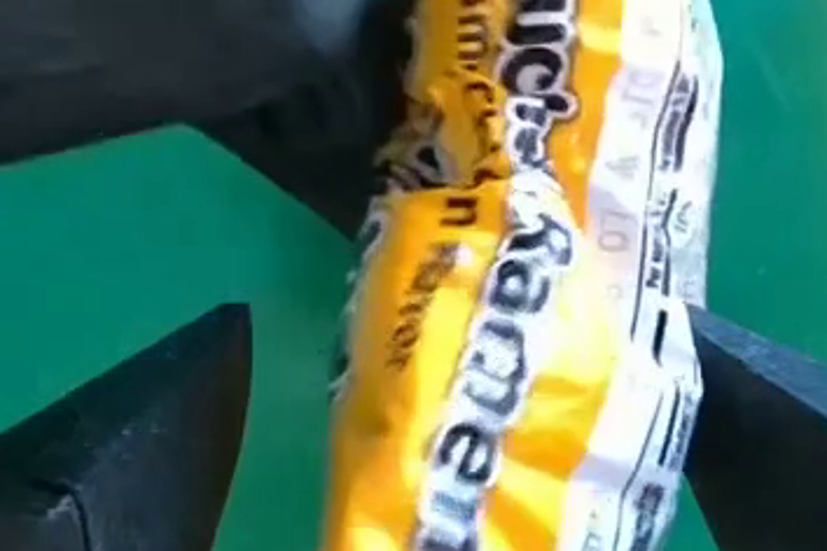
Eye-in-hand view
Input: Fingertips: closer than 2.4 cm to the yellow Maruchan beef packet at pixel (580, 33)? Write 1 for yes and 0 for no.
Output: 0
